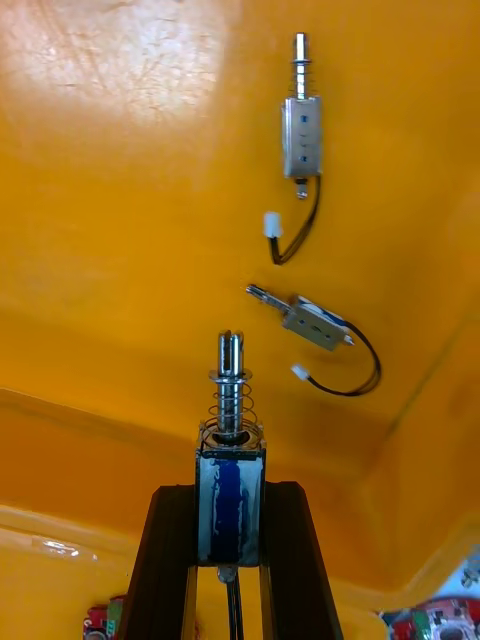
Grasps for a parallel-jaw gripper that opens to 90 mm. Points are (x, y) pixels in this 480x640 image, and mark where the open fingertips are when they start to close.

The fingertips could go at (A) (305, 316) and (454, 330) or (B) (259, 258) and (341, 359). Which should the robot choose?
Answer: B

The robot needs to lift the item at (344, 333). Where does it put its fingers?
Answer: [[283, 341], [324, 282]]

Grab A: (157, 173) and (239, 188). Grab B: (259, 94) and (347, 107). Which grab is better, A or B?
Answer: B

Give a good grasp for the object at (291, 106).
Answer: [[256, 123], [344, 118]]

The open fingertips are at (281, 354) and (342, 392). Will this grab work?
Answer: Yes

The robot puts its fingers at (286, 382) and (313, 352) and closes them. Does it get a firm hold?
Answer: Yes

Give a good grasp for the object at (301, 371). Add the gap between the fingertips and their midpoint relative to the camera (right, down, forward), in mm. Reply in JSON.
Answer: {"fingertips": [[299, 392], [327, 355]], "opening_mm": 27, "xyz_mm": [45, 35, 215]}

